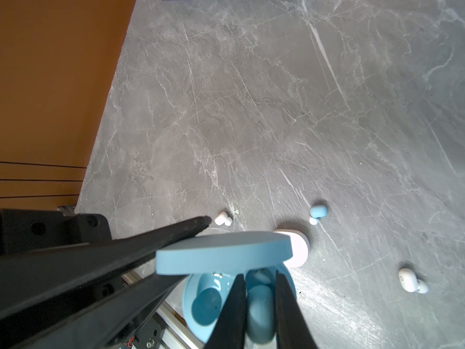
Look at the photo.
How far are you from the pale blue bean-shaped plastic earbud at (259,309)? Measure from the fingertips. 2 centimeters.
